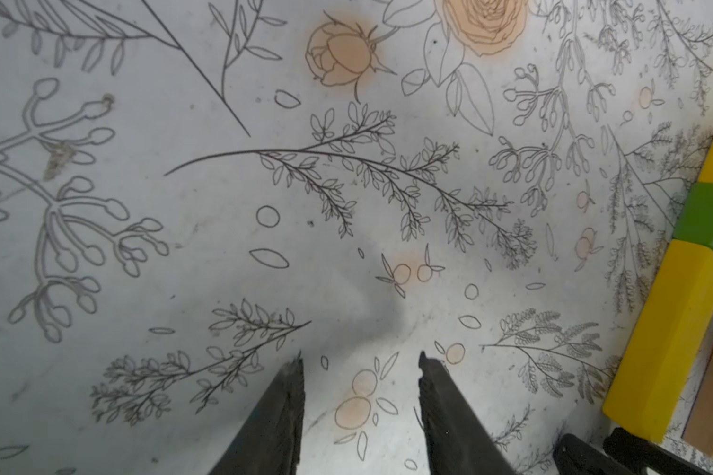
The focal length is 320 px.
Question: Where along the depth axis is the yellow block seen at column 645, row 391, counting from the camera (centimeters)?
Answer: About 15 cm

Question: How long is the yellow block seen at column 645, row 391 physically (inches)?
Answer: About 4 in

